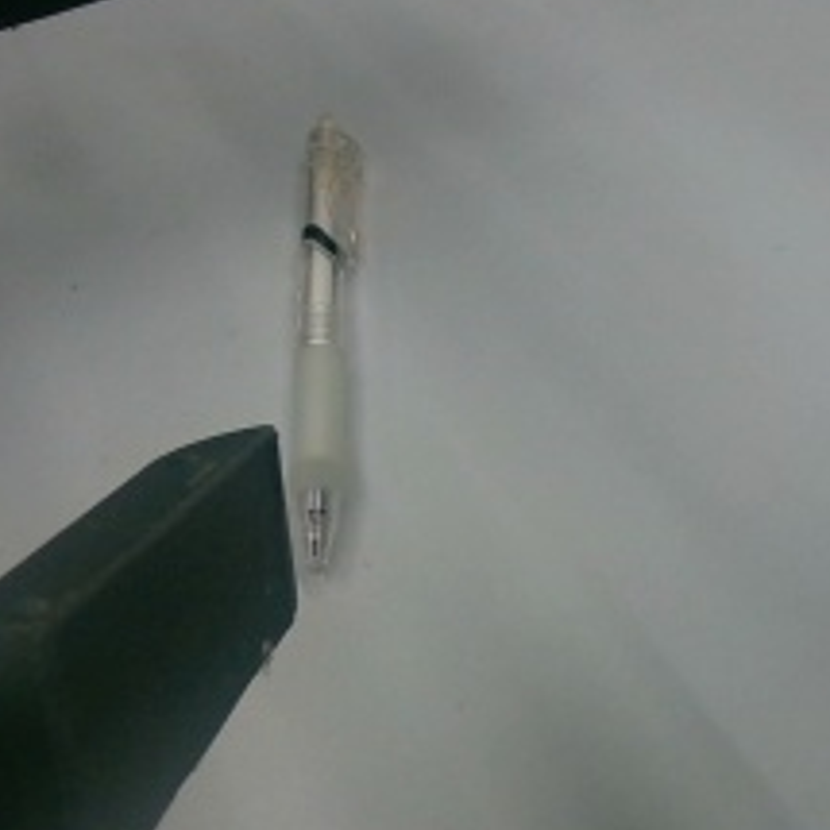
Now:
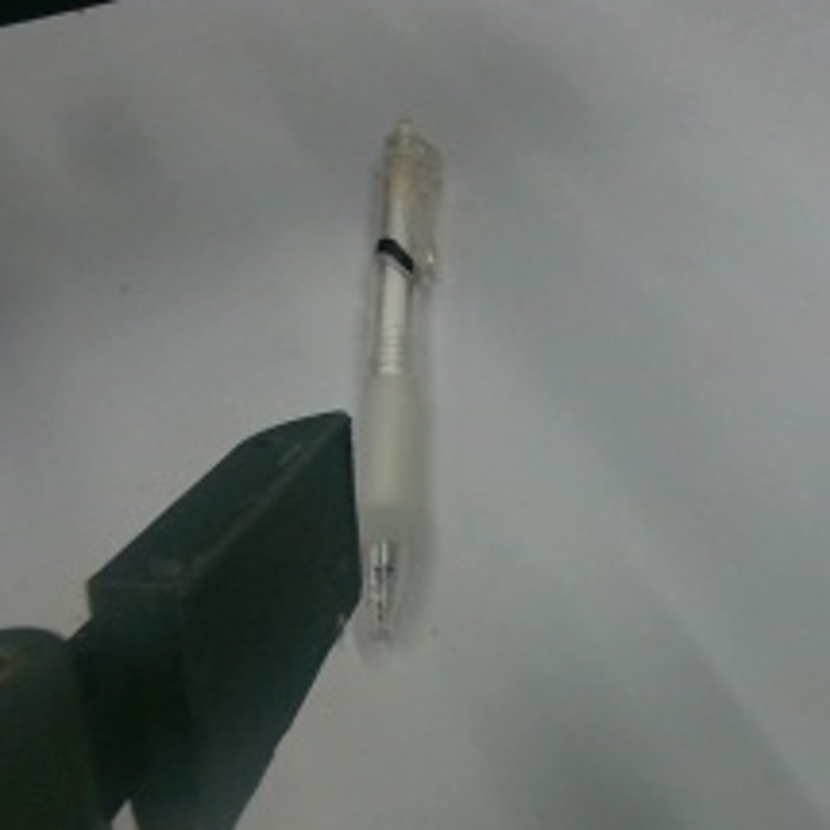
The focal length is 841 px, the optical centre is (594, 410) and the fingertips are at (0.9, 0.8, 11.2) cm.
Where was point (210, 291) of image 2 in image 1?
[151, 283]
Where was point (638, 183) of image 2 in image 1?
[547, 163]
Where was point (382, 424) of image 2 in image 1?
[313, 389]
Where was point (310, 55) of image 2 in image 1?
[235, 60]
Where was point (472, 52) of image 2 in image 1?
[389, 47]
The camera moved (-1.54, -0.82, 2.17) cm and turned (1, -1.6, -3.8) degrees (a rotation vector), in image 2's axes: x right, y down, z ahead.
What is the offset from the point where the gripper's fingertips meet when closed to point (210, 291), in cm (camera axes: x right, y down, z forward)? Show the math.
In image 1: (151, 283)
Lens distortion: small, but there's too little parallax to triangulate reliably
Depth ≈ 20.1 cm
Right of the camera = (x − centre x) × depth / focal length = (210 − 594) × 20.1 / 841 = -9.2 cm
Down from the camera = (y − centre y) × depth / focal length = (291 − 410) × 20.1 / 841 = -2.8 cm
Offset = (right, down, depth) − fingertips = (-9.2, -2.8, 20.1) − (0.9, 0.8, 11.2) = (-10.1, -3.6, 8.9) cm
Between the fingers? no
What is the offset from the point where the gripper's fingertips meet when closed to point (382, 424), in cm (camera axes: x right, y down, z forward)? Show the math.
In image 1: (313, 389)
Lens distortion: small
Without the rotation = (313, 389) rotated by (-1, 1.6, 3.8) degrees = (340, 386)
Shift in x = 340 − 382 = -42 px
Pixels from centre = 340 − 594 = -254 px
Depth = (focal length × move right − pixels from centre × move ahead) / shift = (841 × (-1.54) − (-254) × 2.17) / (-42) = (-1295.14 − (-551.18)) / (-42) = -743.96 / (-42) = 17.7 cm
Right of the camera = (x − centre x) × depth / focal length = (382 − 594) × 17.7 / 841 = -4.5 cm
Down from the camera = (y − centre y) × depth / focal length = (424 − 410) × 17.7 / 841 = 0.3 cm
Offset = (right, down, depth) − fingertips = (-4.5, 0.3, 17.7) − (0.9, 0.8, 11.2) = (-5.4, -0.5, 6.5) cm
Between the fingers? no
